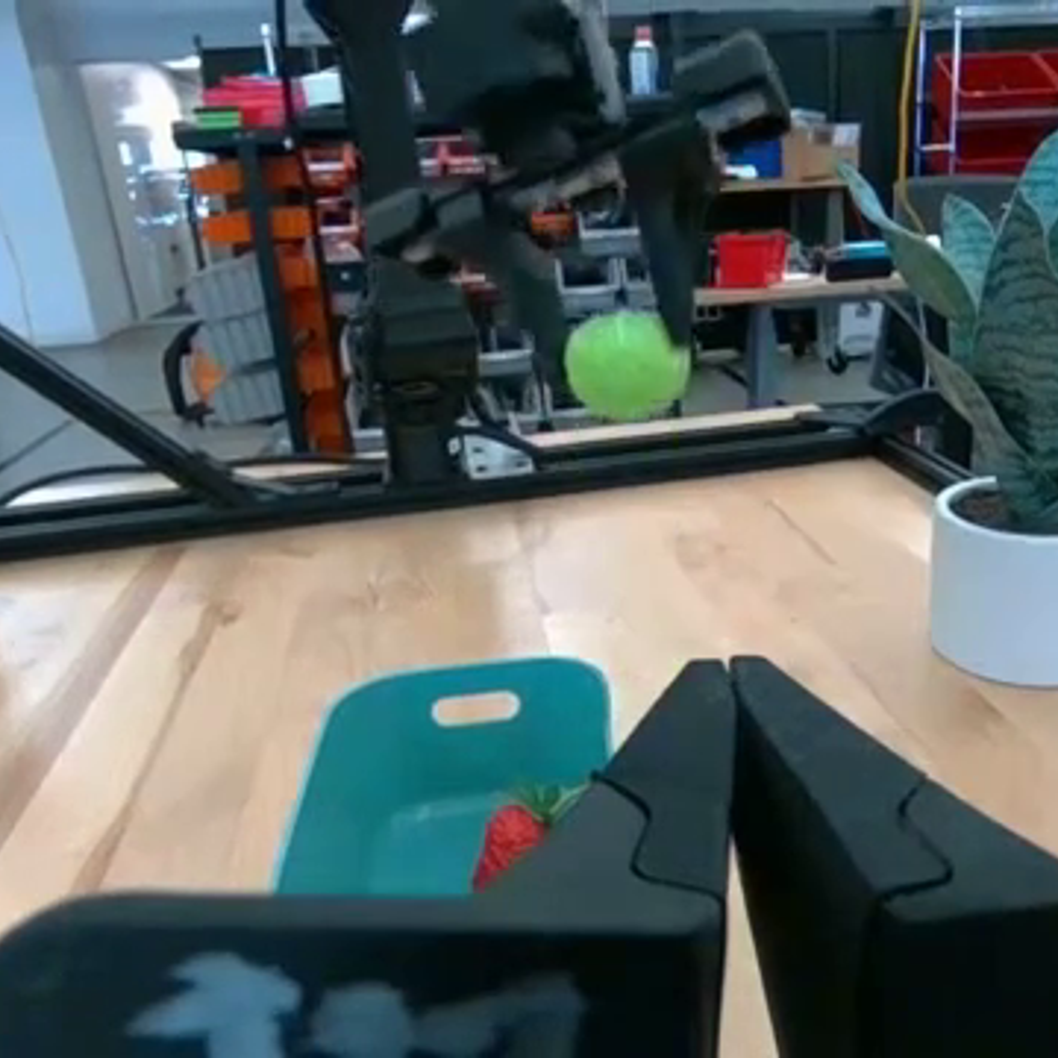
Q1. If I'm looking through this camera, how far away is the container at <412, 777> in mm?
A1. 371 mm

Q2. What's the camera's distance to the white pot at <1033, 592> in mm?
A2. 427 mm

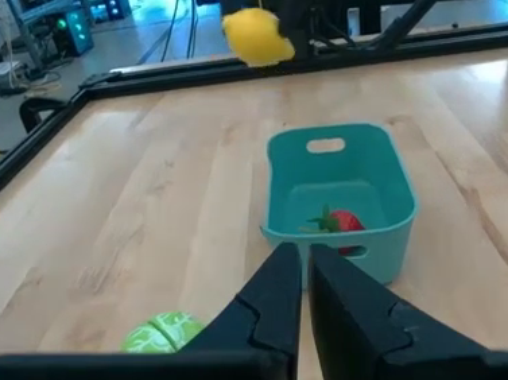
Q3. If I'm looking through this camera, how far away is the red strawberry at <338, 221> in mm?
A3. 323 mm

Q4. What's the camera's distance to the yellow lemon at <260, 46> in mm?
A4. 340 mm

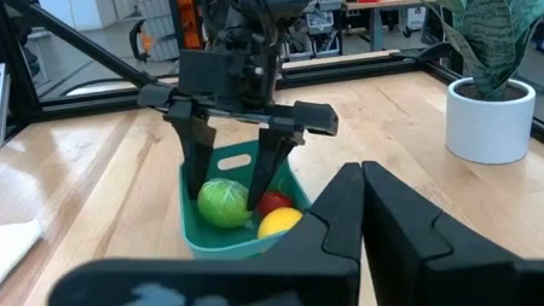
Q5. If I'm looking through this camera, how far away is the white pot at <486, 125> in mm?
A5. 425 mm

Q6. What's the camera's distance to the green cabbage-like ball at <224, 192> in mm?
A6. 345 mm

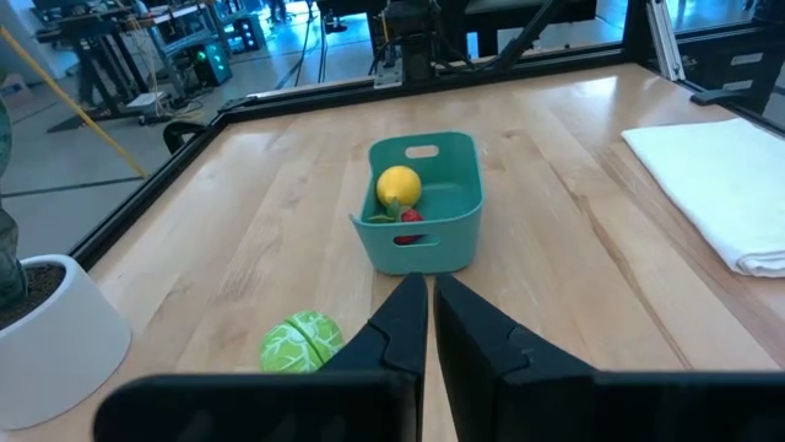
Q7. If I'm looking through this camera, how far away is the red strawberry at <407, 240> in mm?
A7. 300 mm

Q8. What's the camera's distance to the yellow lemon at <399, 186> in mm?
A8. 375 mm

